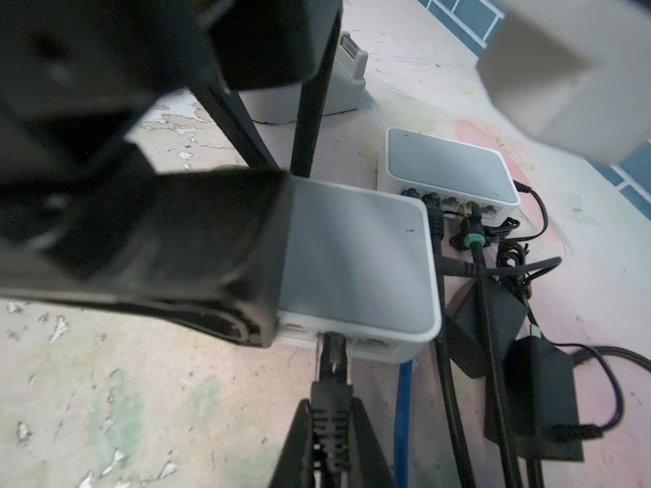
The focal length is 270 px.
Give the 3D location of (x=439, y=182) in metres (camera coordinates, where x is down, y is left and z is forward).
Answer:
(-0.042, -0.083, 0.202)

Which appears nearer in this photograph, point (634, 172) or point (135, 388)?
point (135, 388)

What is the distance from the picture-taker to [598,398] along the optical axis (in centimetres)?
17.9

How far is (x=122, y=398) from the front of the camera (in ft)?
0.38

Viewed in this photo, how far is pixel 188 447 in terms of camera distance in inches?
4.41

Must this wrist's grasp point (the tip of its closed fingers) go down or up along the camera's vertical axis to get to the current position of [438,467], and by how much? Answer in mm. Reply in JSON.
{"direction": "down", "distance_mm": 50}

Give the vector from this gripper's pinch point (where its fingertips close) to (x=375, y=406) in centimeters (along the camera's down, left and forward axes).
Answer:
(2.5, -2.7, 4.7)

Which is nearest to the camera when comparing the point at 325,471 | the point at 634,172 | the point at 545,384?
the point at 325,471

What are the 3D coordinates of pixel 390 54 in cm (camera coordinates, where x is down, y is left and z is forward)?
(-23.9, -8.8, 38.1)

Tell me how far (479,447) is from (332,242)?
13.3 centimetres

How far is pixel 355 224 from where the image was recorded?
0.12m

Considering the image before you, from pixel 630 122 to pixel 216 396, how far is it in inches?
6.11

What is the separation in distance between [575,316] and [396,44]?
384mm

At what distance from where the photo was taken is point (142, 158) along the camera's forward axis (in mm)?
40

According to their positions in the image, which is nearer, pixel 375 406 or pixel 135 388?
pixel 135 388

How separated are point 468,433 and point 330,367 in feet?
0.35

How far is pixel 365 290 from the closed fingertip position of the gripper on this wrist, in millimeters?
42

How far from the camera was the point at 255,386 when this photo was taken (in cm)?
13.0

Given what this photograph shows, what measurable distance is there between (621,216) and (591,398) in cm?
25.7

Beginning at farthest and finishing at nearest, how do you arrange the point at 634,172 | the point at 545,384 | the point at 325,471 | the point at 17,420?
1. the point at 634,172
2. the point at 545,384
3. the point at 17,420
4. the point at 325,471

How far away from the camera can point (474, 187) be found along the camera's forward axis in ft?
0.67

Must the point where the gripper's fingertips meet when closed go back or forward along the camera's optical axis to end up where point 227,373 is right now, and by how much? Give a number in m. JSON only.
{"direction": "forward", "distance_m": 0.038}

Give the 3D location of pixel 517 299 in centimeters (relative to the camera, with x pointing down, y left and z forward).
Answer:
(3.4, -12.7, 17.9)

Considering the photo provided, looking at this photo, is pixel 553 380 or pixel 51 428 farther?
pixel 553 380

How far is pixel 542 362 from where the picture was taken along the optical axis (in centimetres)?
13.9

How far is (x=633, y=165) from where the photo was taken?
36.4cm

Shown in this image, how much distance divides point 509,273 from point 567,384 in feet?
0.21
